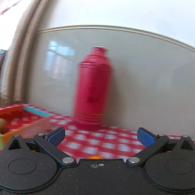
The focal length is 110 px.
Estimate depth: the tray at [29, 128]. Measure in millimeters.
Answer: 273
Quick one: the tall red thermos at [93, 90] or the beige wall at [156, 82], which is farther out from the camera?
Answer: beige wall
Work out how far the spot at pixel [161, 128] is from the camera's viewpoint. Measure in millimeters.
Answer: 522
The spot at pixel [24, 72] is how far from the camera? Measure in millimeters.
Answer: 647
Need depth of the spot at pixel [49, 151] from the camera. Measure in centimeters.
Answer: 6.2
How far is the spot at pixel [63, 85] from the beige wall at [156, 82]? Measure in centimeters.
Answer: 51.7
